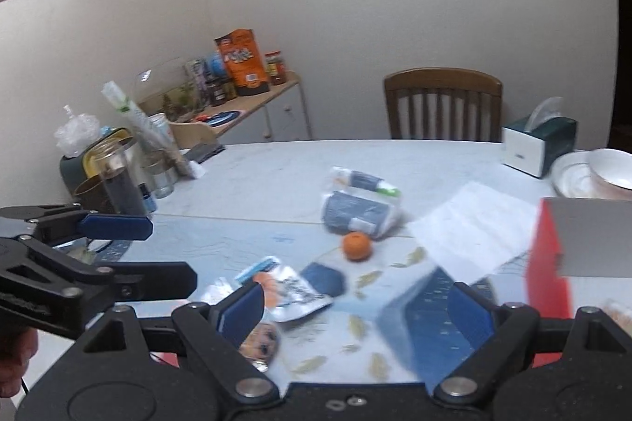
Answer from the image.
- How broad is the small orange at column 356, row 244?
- 0.037 m
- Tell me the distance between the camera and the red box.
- 0.336 m
